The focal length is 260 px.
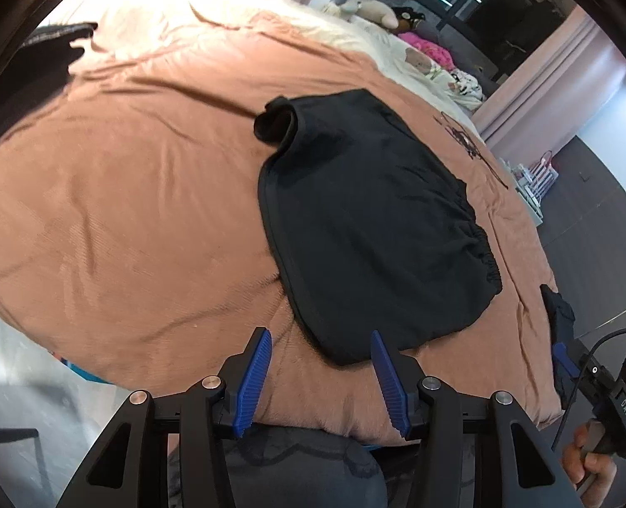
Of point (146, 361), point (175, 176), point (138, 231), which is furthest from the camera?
point (175, 176)

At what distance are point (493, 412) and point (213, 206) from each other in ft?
0.641

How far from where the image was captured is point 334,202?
8.46 inches

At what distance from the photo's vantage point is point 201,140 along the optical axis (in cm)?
20.3

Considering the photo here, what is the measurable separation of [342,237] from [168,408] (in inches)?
6.53

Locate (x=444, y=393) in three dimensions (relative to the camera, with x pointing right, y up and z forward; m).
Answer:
(0.042, -0.044, 0.064)

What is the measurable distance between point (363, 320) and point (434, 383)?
9.6 cm

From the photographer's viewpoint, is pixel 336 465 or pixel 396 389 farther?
pixel 336 465

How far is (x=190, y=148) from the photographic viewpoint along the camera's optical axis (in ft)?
0.634

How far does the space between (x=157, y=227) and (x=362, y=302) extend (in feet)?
0.492

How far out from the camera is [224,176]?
194 millimetres

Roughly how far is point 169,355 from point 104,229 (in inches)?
3.74

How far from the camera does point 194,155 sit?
191mm

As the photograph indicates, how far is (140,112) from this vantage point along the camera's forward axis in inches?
7.48

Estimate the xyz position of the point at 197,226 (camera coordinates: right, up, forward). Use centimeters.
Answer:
(-7.8, 1.9, 16.1)

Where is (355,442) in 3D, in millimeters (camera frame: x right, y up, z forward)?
(27, -122, 130)

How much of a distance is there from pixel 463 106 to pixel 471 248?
1588mm

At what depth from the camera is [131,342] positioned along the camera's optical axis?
106mm

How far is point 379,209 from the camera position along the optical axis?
23.3 cm

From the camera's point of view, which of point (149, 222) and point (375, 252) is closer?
point (149, 222)

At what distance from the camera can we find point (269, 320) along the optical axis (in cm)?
15.0

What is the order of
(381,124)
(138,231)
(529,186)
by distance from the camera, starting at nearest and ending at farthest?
(138,231)
(381,124)
(529,186)
